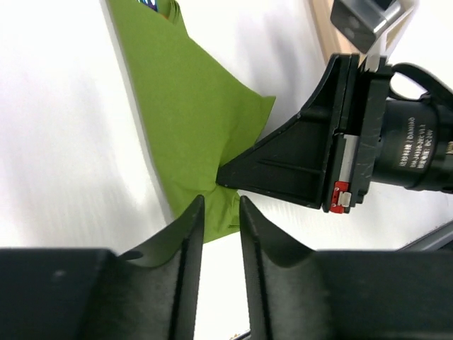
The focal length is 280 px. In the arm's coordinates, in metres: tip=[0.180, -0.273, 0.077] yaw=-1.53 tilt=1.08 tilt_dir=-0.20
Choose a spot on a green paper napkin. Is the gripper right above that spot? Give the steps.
Green paper napkin: pixel (202, 117)
Spot straight below the gripper: (185, 208)
Gap right in the image: about 0.009 m
Gap up in the image: about 0.069 m
Image right, in the arm's axes = (cos(yaw), sin(yaw)) = (cos(-1.53), sin(-1.53)) = (0.041, -0.999)
Image up, in the arm's axes = (-sin(yaw), cos(yaw)) = (0.999, 0.041)
Move = gap right * image right + gap up * image up = 0.009 * (0.041, -0.999) + 0.069 * (0.999, 0.041) = (0.069, -0.006) m
New position = tip + move = (0.180, -0.273) + (0.069, -0.006) = (0.249, -0.279) m
Distance to move = sqrt(0.069^2 + (-0.006)^2) = 0.069 m
Lined up (within 0.02 m)? 0.069 >= 0.02, so no
